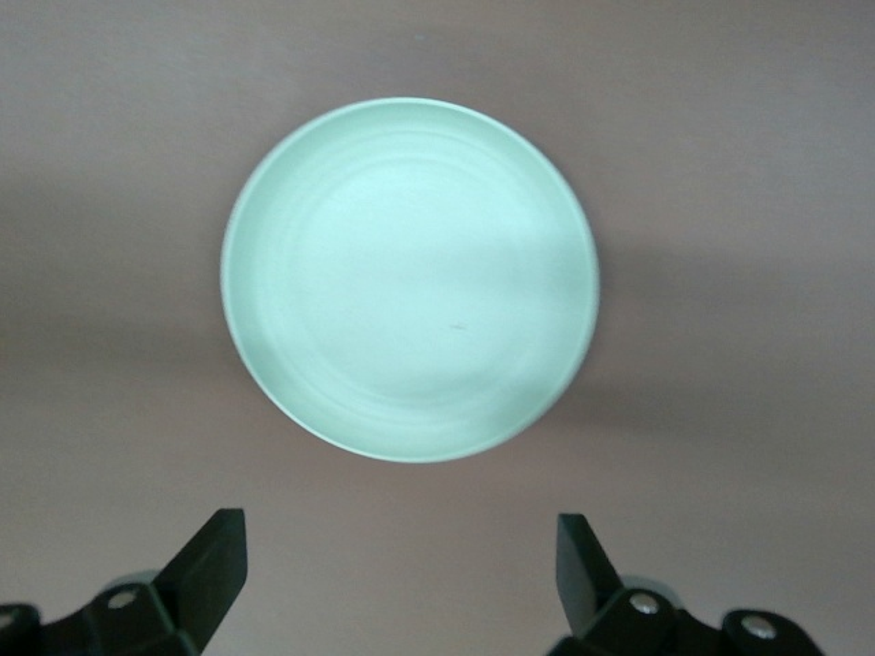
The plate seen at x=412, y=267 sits 13 inches from the camera.
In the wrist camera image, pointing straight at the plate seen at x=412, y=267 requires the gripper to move up.
